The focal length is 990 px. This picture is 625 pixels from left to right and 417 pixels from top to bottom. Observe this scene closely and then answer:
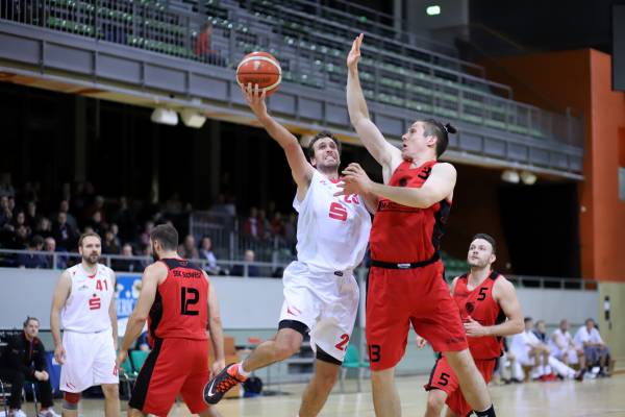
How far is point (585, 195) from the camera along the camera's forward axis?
2888 cm

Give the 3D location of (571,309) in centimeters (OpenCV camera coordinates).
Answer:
(716, 278, 2728)

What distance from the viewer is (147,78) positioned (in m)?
17.2

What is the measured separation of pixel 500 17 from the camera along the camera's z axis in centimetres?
2994

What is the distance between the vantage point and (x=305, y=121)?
20.5 m

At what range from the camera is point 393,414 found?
21.7 feet

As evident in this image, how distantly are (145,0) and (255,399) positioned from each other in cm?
754

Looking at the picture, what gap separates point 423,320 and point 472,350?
164 cm

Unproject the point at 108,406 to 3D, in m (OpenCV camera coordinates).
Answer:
(-1.99, 1.93, 9.63)

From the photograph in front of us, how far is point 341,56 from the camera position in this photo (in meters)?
22.5

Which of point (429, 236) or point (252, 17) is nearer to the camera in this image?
point (429, 236)

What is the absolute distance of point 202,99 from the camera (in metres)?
18.5

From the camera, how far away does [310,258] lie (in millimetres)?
7316

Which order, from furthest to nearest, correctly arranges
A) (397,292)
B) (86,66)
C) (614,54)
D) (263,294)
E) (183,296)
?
1. (614,54)
2. (263,294)
3. (86,66)
4. (183,296)
5. (397,292)

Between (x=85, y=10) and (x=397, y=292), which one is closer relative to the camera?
(x=397, y=292)

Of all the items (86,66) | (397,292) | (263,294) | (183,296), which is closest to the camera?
(397,292)

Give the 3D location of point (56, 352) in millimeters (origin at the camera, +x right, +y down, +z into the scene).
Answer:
(-2527, 1425, 9742)

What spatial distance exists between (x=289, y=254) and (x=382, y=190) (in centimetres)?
1584

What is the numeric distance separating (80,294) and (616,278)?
22799 millimetres

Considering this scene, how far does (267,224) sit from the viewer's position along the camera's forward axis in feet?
74.7

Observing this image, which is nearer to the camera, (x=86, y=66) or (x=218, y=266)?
(x=86, y=66)

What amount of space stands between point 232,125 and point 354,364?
10721mm

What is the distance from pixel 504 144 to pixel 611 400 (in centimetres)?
1173
